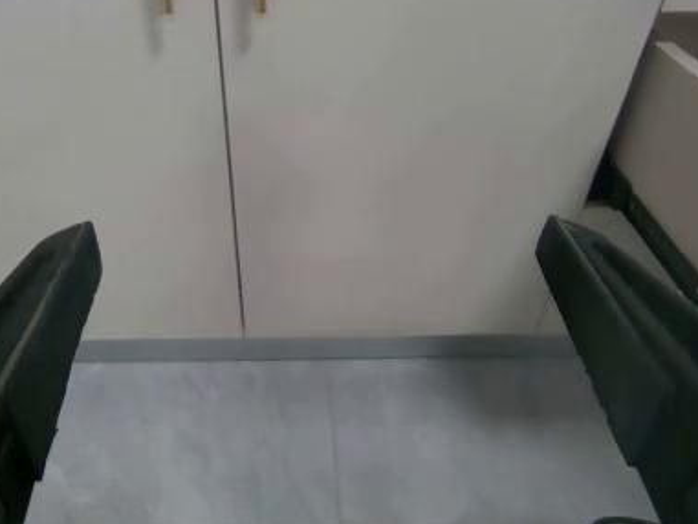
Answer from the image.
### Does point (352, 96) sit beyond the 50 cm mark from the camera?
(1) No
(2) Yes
2

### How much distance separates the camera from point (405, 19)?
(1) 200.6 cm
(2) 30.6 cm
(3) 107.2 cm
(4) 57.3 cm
4

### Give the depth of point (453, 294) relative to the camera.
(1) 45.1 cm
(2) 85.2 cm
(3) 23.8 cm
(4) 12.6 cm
2

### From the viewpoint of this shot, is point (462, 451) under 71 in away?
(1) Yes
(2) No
1

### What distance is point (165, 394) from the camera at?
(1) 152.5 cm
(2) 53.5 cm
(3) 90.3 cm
3

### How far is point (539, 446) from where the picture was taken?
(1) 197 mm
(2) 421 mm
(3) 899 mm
3

